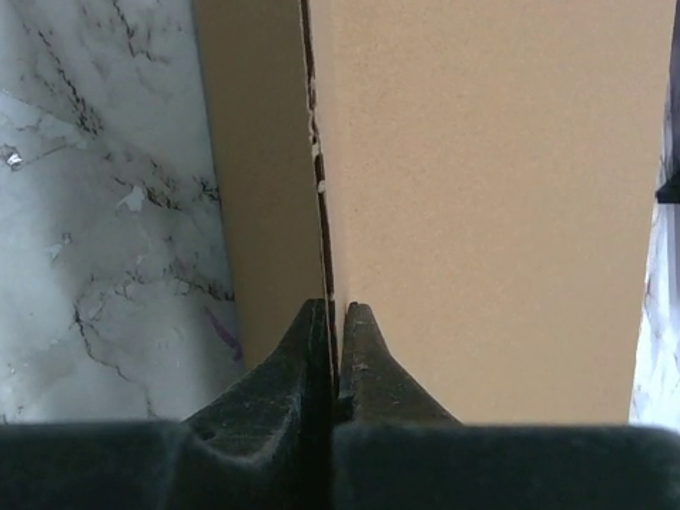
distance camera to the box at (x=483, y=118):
190 mm.
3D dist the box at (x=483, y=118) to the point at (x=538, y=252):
61 mm.
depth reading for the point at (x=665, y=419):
507 mm.
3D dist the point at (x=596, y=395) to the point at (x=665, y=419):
287 mm.
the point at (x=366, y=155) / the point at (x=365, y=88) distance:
18 mm.
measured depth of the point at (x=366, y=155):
168 mm.
